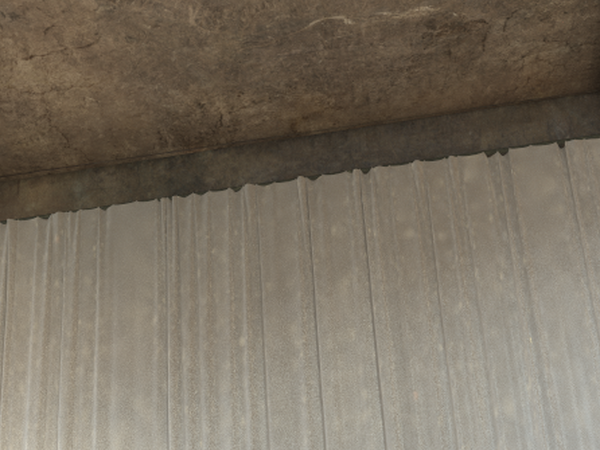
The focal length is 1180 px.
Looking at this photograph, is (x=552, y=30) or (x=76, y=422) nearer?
(x=76, y=422)

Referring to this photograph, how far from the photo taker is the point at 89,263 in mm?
12749

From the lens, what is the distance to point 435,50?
12591mm

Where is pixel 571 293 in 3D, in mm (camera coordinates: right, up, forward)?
(2616, -679, 11796)

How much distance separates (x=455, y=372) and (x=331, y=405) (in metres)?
1.22

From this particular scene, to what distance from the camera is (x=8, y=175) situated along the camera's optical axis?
44.8ft

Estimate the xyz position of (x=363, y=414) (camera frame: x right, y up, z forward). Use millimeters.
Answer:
(627, -1802, 11357)

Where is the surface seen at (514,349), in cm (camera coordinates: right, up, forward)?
(206, -120, 1153)

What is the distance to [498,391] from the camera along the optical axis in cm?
1128

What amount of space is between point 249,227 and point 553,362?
3.46m

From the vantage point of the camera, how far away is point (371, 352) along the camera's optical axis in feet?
38.5

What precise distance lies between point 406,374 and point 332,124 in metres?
3.19

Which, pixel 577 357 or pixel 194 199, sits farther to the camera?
pixel 194 199

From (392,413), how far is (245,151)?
3735 millimetres

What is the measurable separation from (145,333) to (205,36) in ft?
9.75

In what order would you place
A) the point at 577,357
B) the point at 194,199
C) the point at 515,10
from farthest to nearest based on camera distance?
the point at 194,199 → the point at 515,10 → the point at 577,357

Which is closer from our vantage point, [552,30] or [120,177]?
[552,30]

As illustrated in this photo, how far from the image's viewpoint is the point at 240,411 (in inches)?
456

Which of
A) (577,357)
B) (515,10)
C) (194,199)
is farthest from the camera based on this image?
(194,199)

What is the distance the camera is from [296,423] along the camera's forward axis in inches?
449

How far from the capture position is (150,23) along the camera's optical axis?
39.3ft

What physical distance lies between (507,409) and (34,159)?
5963 mm

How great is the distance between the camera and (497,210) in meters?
12.5
